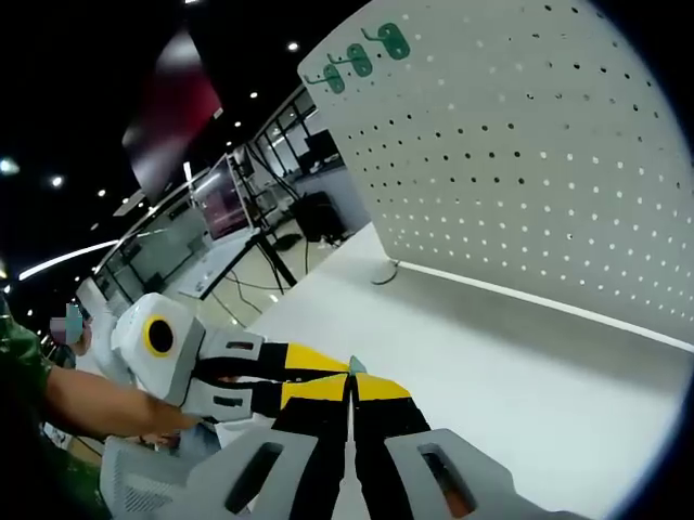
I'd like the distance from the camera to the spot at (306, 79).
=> 0.239 meters
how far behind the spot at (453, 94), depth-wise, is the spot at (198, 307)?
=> 2.968 meters
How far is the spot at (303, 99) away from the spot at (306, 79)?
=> 4.805 meters
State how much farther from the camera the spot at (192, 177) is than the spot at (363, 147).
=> 4.241 meters
